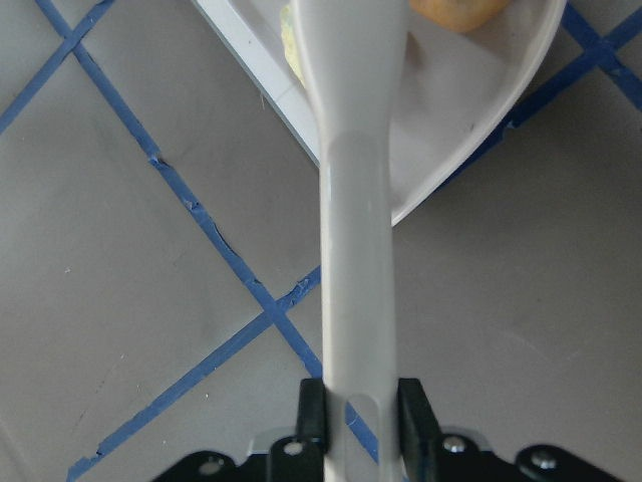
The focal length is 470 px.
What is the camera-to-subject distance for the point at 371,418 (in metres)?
0.139

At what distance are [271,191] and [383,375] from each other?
0.583 ft

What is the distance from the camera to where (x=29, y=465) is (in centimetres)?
35.9

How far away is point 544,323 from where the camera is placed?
0.848ft

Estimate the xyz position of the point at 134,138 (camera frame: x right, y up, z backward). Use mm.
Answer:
(-128, 71, -316)

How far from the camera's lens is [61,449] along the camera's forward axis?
35.0cm

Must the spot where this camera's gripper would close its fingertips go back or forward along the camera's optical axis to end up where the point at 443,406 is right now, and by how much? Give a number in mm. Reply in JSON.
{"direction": "forward", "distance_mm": 115}

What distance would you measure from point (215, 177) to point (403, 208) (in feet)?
0.407

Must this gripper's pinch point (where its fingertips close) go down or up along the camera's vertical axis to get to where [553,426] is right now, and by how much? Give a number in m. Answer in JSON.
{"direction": "down", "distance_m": 0.045}

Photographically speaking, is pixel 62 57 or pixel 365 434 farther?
pixel 62 57

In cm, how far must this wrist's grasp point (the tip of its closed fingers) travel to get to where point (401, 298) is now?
12.5

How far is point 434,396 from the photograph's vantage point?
276 mm

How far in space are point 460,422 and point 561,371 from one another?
63mm

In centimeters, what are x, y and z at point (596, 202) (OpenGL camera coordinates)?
(14.6, 2.2, -24.8)

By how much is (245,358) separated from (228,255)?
0.069m

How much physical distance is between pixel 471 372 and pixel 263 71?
0.719 ft

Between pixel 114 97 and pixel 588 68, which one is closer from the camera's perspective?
pixel 588 68

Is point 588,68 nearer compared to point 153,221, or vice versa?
point 588,68

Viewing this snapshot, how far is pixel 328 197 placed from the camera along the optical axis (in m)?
0.147

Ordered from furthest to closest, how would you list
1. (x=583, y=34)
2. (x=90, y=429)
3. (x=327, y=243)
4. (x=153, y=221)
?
(x=90, y=429) > (x=153, y=221) > (x=583, y=34) > (x=327, y=243)

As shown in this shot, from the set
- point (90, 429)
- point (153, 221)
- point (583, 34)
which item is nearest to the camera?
point (583, 34)

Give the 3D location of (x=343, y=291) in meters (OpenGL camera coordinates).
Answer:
(0.006, -0.015, -0.142)

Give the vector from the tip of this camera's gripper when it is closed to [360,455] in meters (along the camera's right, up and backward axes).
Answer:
(0.007, -0.054, -0.084)

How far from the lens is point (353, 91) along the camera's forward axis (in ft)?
0.478

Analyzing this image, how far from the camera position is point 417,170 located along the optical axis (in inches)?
10.45

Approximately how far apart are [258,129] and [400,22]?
0.156 meters

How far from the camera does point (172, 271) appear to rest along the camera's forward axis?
12.44 inches
